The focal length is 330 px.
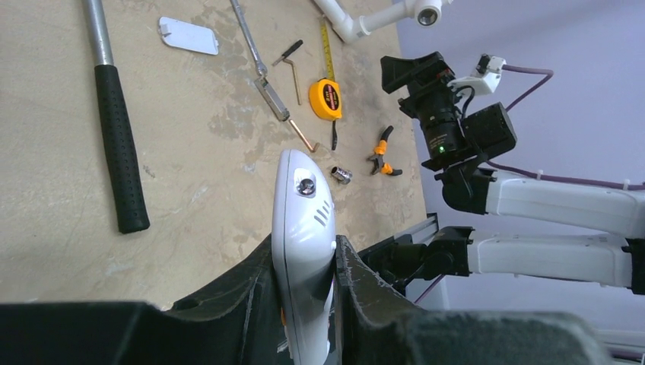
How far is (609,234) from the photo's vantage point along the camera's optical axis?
0.445m

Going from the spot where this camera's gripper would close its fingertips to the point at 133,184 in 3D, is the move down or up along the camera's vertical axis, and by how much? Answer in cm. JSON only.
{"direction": "up", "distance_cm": 2.5}

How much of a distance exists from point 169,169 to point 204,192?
1.54 inches

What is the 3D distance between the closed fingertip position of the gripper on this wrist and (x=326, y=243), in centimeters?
4.4

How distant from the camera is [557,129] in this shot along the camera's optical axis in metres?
0.692

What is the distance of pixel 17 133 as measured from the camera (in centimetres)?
20.7

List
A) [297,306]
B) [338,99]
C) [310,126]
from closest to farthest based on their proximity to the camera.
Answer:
[297,306] < [310,126] < [338,99]

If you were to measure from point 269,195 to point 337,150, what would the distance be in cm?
17.2

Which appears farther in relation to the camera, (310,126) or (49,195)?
(310,126)

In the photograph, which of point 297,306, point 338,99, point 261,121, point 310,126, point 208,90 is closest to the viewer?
point 297,306

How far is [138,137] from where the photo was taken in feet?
0.879

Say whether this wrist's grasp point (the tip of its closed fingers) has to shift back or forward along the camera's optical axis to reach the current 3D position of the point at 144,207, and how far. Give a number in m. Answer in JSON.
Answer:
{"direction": "forward", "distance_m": 0.105}

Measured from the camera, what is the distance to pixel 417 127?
86.6cm

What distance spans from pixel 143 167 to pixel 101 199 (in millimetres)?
41

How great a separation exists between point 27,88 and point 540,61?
845mm

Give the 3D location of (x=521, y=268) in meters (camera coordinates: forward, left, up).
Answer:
(0.474, -0.284, -0.121)

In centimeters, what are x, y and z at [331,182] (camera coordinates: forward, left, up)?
(49.2, -0.5, 0.5)

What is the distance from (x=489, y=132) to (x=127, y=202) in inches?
17.50

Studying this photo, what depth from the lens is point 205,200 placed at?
1.023 feet

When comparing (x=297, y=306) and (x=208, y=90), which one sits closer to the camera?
(x=297, y=306)

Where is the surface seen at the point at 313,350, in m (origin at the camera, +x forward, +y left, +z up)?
(0.129, 0.005, -0.065)

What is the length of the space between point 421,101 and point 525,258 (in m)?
0.281

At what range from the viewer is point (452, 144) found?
1.587ft

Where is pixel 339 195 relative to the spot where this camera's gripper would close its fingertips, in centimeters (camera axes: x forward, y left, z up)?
(35.7, -2.6, 0.8)

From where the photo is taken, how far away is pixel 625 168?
2.083ft

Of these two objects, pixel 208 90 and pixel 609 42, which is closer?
pixel 208 90

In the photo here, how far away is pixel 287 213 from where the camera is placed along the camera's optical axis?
0.329ft
